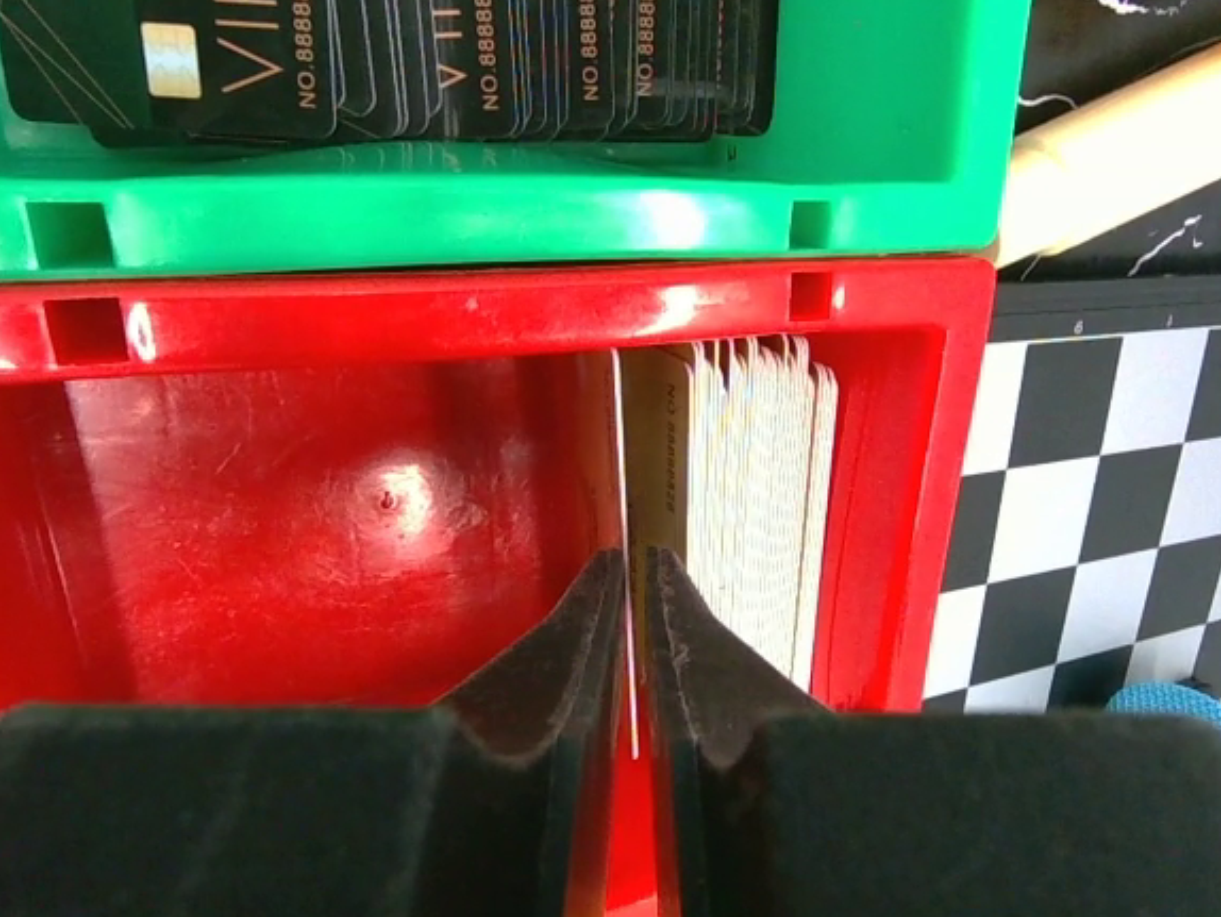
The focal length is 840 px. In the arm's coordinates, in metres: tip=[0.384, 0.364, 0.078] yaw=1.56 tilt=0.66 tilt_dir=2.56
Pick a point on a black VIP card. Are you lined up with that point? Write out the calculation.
Black VIP card: at (237, 45)
Spot straight below the gripper: (548, 476)
Error right in the picture ≈ -0.054 m
Error up in the picture ≈ 0.087 m
Picture right, in the arm's axes = (cos(yaw), sin(yaw)) = (cos(1.56), sin(1.56)) = (0.011, 1.000)
Picture up, in the arm's axes = (-sin(yaw), cos(yaw)) = (-1.000, 0.011)
Move = error right * picture right + error up * picture up = -0.054 * (0.011, 1.000) + 0.087 * (-1.000, 0.011) = (-0.088, -0.053) m
Goal = tip + move = (0.384, 0.364) + (-0.088, -0.053) = (0.296, 0.311) m
Length of the move = sqrt((-0.088)^2 + (-0.053)^2) = 0.103 m
Lined up (within 0.02 m)? 0.103 >= 0.02, so no
